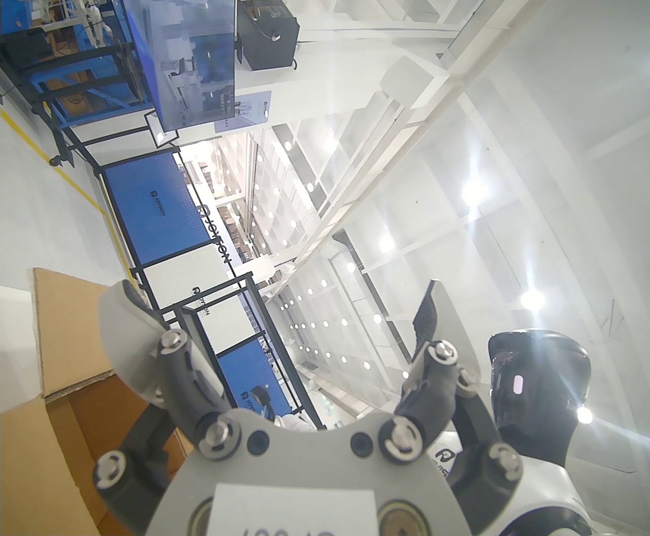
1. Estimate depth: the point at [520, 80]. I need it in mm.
3442 millimeters, roughly.
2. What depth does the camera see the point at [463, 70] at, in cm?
It's 392.1 centimeters away.
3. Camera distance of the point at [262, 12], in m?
2.566 meters or so.
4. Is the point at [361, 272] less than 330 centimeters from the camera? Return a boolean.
False
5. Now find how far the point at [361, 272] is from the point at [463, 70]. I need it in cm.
About 441.8 centimeters, straight-line.
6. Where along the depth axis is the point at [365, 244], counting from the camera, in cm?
Looks like 618.2 centimeters.
